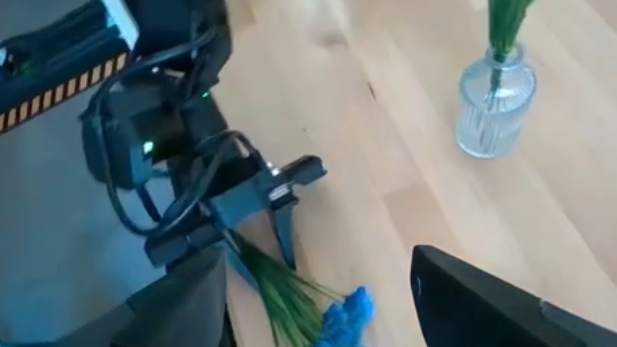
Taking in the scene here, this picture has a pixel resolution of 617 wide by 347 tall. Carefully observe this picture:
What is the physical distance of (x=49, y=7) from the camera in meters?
2.143

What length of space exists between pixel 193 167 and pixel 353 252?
18.6cm

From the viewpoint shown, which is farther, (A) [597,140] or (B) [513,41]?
(A) [597,140]

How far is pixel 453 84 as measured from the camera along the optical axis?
0.490 m

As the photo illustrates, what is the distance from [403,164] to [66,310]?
1465 millimetres

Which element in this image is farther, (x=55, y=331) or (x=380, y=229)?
(x=55, y=331)

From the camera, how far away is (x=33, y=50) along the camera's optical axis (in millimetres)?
674

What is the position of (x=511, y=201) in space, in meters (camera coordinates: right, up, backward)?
(0.192, -0.027, -0.426)

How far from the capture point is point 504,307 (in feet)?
0.245

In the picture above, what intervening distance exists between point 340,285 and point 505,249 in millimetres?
157

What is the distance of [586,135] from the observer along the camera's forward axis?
433mm

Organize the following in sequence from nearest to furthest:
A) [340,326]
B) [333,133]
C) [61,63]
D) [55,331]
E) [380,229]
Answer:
[340,326]
[380,229]
[333,133]
[61,63]
[55,331]

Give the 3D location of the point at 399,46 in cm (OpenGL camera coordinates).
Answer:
(10.6, 14.9, -52.8)

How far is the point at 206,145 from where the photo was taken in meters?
0.366

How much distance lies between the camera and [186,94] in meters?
0.364

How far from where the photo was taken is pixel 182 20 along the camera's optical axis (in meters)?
0.353

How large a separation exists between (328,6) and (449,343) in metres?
0.550

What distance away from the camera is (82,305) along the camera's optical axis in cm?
145.9

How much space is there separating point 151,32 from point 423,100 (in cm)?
28.9

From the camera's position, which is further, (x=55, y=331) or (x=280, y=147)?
(x=55, y=331)

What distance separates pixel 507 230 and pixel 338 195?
165 millimetres

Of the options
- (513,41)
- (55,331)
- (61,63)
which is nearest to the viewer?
(513,41)

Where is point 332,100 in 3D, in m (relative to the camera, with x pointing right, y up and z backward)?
(0.027, 0.086, -0.522)
